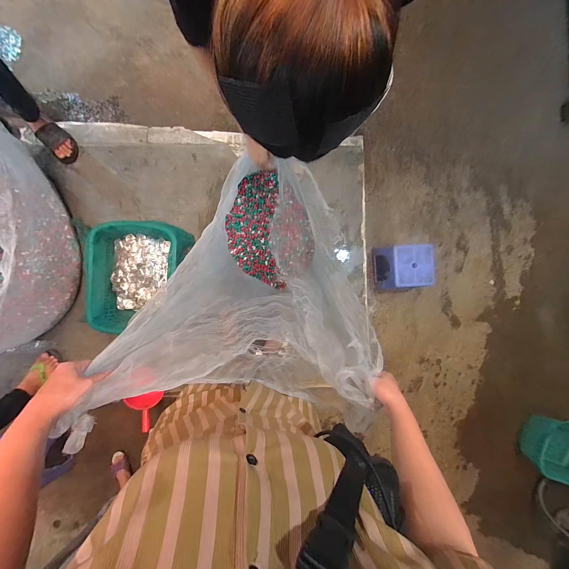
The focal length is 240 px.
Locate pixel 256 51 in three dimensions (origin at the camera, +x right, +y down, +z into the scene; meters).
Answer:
(-0.023, -0.189, 0.196)

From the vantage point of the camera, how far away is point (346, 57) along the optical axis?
194 millimetres

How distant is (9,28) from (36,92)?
0.283 meters

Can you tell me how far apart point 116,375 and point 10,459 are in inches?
5.27

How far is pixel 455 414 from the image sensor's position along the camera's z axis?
1.430 meters

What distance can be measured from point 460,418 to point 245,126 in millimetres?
1857

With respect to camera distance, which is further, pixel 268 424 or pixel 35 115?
pixel 35 115

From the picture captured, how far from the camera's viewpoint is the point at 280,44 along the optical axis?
0.189 m

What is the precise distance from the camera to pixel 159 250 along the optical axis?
3.633 feet

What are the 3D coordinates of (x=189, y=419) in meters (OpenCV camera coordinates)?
(-0.182, 0.258, 0.463)

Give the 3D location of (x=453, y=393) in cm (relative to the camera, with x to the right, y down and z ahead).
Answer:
(102.7, 66.3, 147.1)

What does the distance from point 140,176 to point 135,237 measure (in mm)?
322

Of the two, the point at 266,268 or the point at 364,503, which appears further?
the point at 266,268

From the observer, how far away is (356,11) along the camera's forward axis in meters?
0.186

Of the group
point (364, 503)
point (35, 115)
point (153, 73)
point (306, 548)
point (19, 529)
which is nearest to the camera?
point (306, 548)

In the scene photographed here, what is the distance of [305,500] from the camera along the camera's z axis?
0.212 metres

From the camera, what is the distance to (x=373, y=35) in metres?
0.196

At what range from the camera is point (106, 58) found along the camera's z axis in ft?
4.179

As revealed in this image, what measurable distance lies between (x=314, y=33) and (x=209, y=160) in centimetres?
116.8

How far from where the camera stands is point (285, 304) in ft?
2.417

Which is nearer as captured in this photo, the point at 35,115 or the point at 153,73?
the point at 35,115

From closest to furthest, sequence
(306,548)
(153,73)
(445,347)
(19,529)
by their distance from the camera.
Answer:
(306,548) → (19,529) → (153,73) → (445,347)

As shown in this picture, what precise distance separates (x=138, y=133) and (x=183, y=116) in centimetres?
27.5
